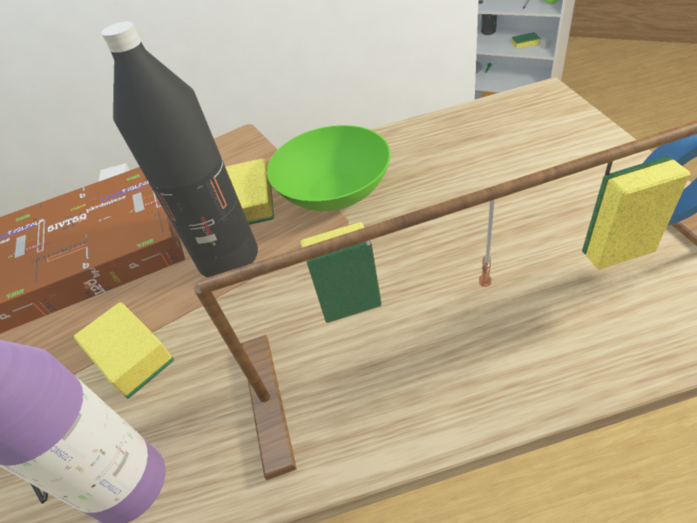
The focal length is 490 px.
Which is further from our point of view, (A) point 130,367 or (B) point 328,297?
(A) point 130,367

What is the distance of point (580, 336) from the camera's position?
51.5 centimetres

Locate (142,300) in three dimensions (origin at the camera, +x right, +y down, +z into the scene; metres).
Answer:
(-0.274, 0.051, 0.647)

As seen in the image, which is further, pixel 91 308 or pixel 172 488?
pixel 91 308

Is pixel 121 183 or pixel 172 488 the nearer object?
pixel 172 488

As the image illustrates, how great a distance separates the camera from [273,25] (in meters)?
1.02

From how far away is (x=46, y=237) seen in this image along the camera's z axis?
69.5cm

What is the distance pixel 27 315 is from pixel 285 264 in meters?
0.46

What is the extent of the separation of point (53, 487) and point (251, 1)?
0.92m

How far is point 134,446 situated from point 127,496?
0.143 ft

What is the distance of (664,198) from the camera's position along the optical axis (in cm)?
42.6

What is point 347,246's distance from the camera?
0.39 metres

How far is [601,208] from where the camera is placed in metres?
0.44

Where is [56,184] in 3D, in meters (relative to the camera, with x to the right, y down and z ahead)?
(-0.684, -0.181, 1.141)

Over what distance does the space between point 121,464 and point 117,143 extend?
88.9cm

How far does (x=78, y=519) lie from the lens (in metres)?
0.46

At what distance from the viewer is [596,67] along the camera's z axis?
2.50 metres
